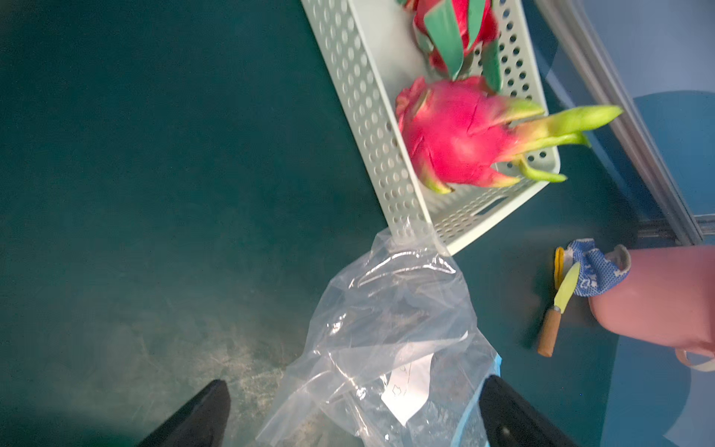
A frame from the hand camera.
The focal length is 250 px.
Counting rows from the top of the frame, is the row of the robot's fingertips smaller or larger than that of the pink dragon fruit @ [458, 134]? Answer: The row number is larger for the robot's fingertips.
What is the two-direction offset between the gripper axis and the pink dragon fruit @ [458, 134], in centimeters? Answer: To line the gripper up with the pink dragon fruit @ [458, 134] in its own frame, it should move 10.6 centimeters to the right and 6.2 centimeters up.
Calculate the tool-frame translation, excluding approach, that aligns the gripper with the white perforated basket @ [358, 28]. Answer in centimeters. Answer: In the gripper frame, pointing the fingers straight at the white perforated basket @ [358, 28] calls for a shift of 0.5 centimeters to the right and 14.0 centimeters up.
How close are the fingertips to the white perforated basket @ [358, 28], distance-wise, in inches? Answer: The white perforated basket @ [358, 28] is 9.5 inches away.
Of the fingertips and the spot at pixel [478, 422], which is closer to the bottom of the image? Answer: The spot at pixel [478, 422] is nearer the bottom of the image than the fingertips.
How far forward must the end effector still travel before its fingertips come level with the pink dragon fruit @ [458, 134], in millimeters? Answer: Approx. 205 millimeters.
